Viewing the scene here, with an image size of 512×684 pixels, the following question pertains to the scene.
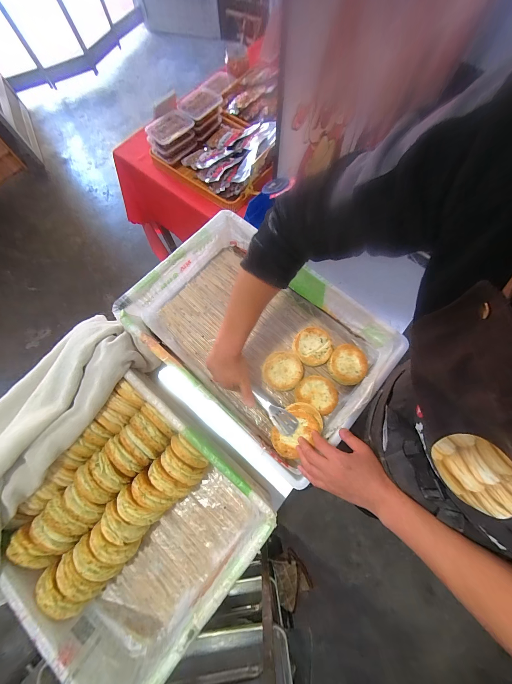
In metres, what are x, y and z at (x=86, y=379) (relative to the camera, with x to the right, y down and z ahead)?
(-0.364, 0.079, 0.531)

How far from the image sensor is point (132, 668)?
0.457m

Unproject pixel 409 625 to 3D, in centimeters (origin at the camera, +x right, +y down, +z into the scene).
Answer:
(70.4, 130.1, 114.0)

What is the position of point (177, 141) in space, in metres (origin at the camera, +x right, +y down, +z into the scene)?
(-0.294, -0.753, 0.932)

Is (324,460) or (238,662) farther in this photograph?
(238,662)

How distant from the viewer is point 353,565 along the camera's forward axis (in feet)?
3.963

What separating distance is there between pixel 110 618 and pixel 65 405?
1.429 ft

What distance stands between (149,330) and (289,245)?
45.9cm

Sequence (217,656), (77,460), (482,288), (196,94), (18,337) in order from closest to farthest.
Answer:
(482,288) → (77,460) → (217,656) → (196,94) → (18,337)

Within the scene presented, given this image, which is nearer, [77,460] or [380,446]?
[380,446]

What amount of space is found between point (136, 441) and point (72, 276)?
1.682 meters

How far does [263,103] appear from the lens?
1.049 metres

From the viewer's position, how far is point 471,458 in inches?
10.42

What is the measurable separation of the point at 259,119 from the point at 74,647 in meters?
1.613

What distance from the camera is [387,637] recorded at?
1.131m

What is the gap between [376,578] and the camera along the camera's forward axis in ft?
3.924

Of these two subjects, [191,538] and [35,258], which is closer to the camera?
[191,538]

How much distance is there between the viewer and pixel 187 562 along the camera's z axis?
0.541 m

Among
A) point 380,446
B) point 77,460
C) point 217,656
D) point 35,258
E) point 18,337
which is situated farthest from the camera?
point 35,258

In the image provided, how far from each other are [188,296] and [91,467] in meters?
0.469

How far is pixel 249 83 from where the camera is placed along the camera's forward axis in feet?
3.734

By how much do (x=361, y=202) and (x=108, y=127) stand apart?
2.745m

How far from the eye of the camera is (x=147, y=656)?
0.473m
